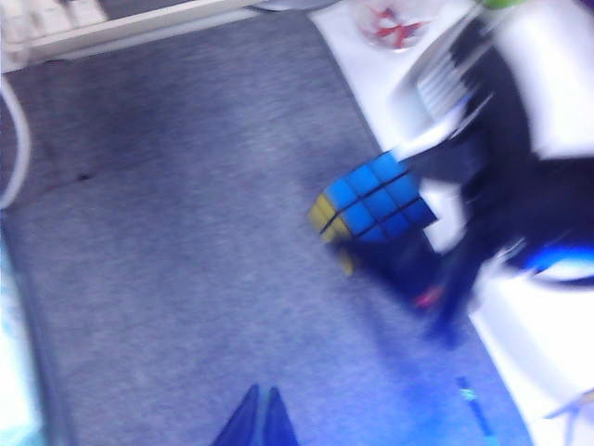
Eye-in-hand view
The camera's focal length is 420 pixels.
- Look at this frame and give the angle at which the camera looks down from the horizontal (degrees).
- 71 degrees
